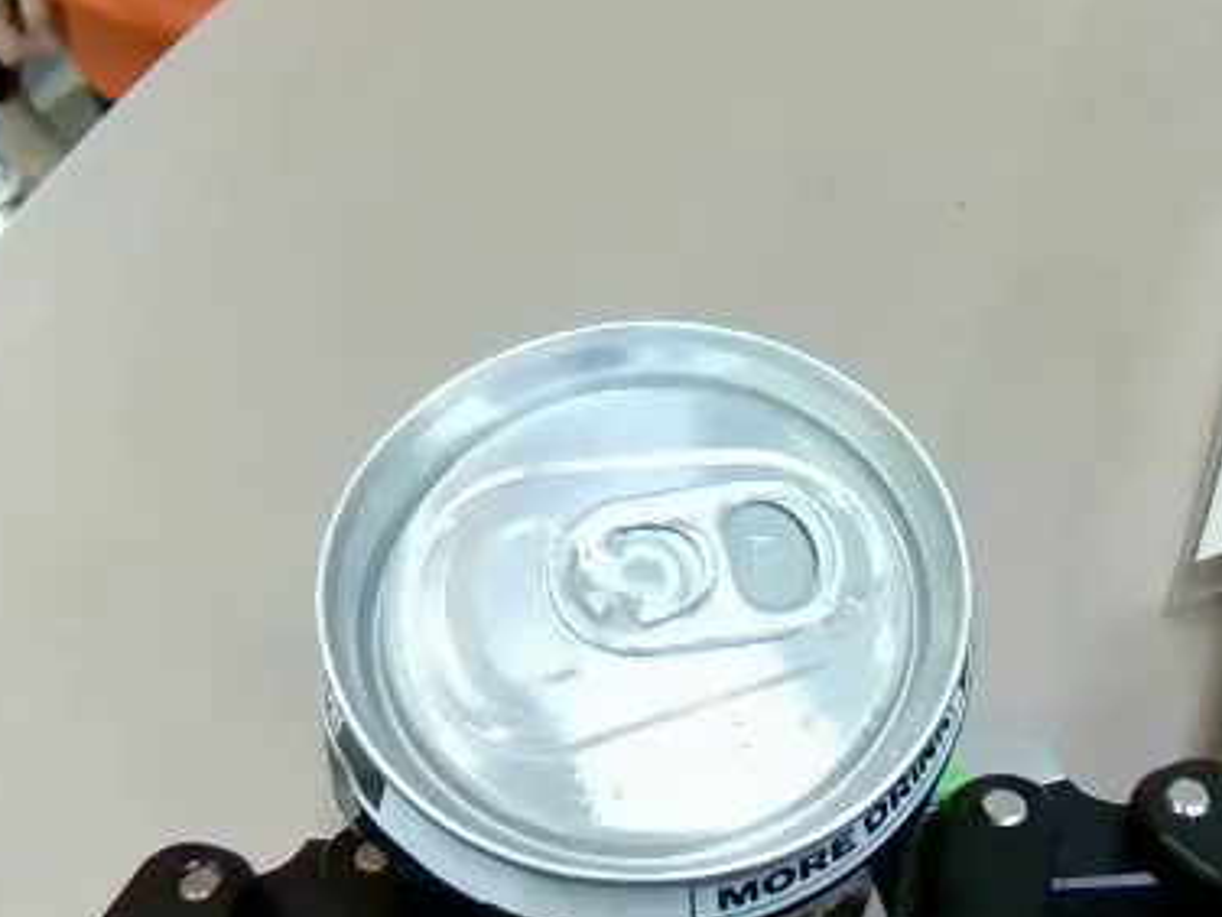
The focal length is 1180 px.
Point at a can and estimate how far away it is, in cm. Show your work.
Location: (645, 593)
Edges: (337, 520), (916, 815)
Span in pixels = √((916 - 337)² + (815 - 520)²) = 650 px
Physical span ≈ 6.0 cm
Depth = focal length × physical span / span in pixels = 1180 × 6.0 / 650 = 10.9 cm
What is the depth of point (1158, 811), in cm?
9.9
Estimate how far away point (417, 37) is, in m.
0.315
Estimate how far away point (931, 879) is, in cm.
9.9
